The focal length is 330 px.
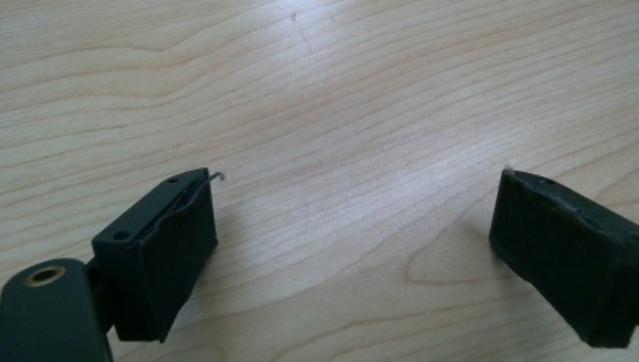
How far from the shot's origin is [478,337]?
9.0 cm

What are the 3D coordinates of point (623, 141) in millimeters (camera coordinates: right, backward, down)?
(109, -116, -14)

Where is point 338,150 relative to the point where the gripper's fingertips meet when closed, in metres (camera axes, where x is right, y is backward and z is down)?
(-0.003, -0.005, -0.013)

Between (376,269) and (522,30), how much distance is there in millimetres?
123

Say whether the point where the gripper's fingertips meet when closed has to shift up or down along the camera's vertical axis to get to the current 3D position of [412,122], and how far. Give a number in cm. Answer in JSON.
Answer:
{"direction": "up", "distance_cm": 2.3}

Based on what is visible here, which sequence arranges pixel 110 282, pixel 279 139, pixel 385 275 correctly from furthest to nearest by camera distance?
pixel 279 139, pixel 385 275, pixel 110 282

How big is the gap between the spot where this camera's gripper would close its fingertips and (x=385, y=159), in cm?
1.6

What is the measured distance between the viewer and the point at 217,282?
0.098 m

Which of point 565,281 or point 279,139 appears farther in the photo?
point 279,139

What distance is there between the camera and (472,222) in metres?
0.104

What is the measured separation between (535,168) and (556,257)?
0.171 feet

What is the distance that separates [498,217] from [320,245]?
51 mm

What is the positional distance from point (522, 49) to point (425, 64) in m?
0.042

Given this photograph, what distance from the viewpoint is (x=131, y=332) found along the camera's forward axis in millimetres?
64

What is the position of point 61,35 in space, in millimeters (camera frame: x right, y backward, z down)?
(-114, -142, -64)

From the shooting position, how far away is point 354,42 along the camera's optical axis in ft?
0.453

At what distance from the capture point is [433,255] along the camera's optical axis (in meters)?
0.100

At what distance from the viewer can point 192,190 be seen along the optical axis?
0.081 metres

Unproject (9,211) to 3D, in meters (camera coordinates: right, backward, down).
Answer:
(-0.104, -0.109, 0.010)

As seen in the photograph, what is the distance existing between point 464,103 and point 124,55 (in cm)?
14.0

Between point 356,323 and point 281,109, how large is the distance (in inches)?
3.09

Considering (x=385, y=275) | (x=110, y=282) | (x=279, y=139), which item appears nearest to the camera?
(x=110, y=282)

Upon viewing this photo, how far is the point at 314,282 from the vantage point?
9.7 cm

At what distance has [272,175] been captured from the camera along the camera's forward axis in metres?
0.112

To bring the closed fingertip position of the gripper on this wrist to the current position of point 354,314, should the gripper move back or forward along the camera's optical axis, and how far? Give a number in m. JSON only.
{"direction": "back", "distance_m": 0.019}

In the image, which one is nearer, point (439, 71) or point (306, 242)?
point (306, 242)

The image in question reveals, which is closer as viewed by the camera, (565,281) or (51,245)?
(565,281)
